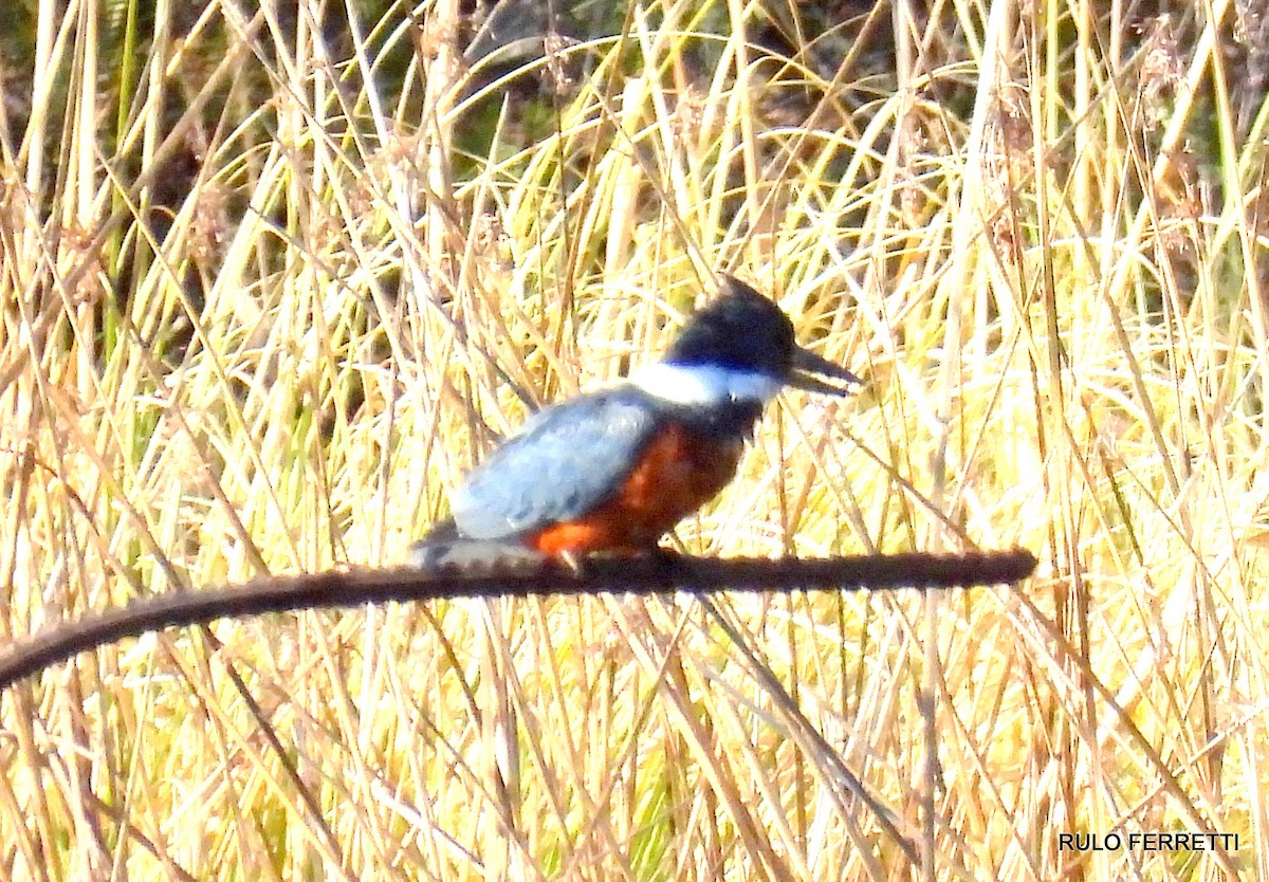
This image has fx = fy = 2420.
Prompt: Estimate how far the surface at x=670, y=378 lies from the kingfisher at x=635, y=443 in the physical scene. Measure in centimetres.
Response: I get 8 centimetres.

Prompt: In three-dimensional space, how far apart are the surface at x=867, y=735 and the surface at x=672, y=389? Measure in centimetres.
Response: Best guess: 29 centimetres.

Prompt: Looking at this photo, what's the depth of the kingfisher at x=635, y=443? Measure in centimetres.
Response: Estimated at 164 centimetres.

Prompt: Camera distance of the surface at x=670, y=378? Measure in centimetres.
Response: I'd estimate 170 centimetres.

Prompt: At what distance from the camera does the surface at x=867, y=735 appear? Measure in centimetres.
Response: The depth is 175 centimetres.

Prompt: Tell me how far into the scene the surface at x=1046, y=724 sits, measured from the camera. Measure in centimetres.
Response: I'd say 173 centimetres.

